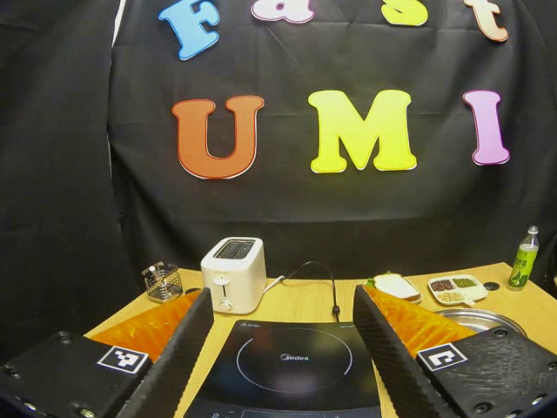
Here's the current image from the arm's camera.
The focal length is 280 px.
Looking at this photo, what's the depth of the point at (x=67, y=269)? (in millimeters)
Approx. 731 mm

Say whether the point at (x=256, y=162) is located less than 410 mm from the camera that shot this.
No

How far is the point at (x=461, y=64) from where the picture was taken? (in millimeters)
Approx. 710 mm

How far is the point at (x=256, y=162) to the point at (x=467, y=106)? (in millimeters)
Approx. 786 mm

What's the distance from my viewpoint to the point at (x=467, y=106)? (in millimeters)
Approx. 750 mm

need distance the point at (x=94, y=54) to the point at (x=446, y=69)
(in millimeters)
Approx. 1295 mm

what depth is the point at (x=94, y=54) at
(in millimeters)
Approx. 695 mm

Depth estimate for the point at (x=446, y=69), please. (in millimeters)
Approx. 733 mm

